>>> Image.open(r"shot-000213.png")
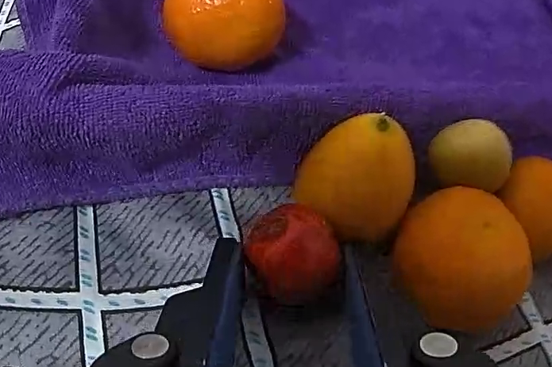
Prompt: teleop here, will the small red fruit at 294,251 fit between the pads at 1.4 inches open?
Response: Yes.

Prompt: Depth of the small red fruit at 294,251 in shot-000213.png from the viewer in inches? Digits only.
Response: 4.4

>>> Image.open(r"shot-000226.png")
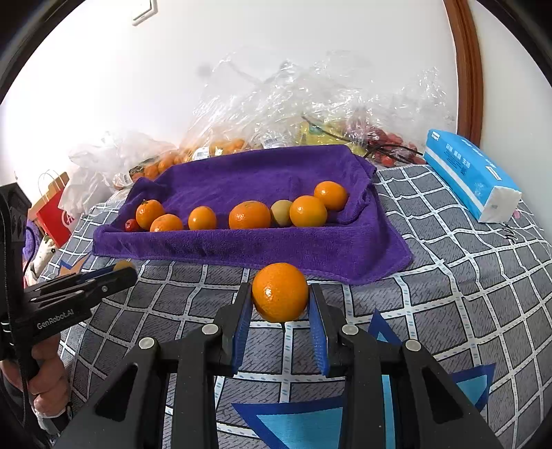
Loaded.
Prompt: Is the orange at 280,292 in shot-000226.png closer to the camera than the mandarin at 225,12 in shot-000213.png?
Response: Yes.

